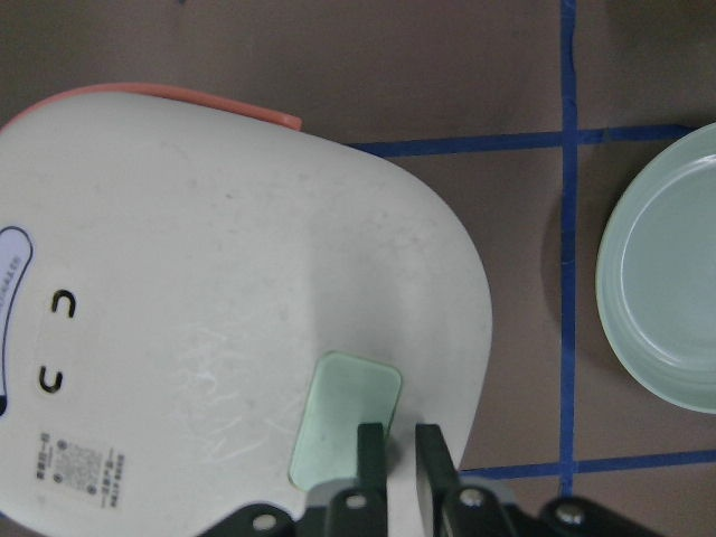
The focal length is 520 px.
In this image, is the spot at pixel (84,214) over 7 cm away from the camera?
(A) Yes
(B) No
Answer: (A) Yes
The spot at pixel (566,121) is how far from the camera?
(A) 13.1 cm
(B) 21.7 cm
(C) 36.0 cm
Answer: (C) 36.0 cm
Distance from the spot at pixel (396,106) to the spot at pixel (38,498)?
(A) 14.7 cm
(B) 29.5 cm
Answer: (B) 29.5 cm
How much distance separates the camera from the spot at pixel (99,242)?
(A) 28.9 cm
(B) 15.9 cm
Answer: (B) 15.9 cm
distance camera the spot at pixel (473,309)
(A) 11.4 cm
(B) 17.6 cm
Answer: (B) 17.6 cm
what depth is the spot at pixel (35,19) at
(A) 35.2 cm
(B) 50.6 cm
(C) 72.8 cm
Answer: (A) 35.2 cm
